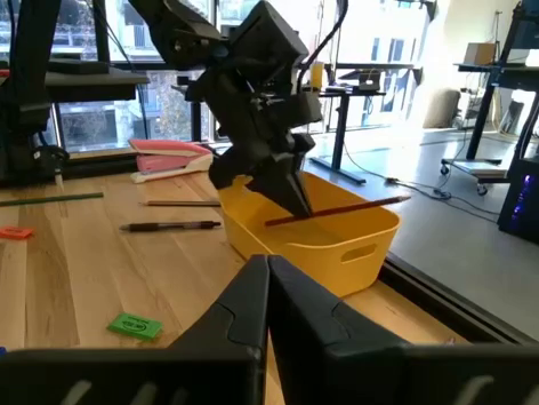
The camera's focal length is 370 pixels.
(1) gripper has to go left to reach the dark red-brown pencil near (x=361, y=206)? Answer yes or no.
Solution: no
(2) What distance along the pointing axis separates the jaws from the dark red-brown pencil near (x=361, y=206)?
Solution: about 31.9 centimetres
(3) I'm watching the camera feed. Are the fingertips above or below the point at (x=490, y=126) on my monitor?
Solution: below
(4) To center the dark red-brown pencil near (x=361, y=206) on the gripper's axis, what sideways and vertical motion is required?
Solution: 14.0 centimetres right, 10.0 centimetres down
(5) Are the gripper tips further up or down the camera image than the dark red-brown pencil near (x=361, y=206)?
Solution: down
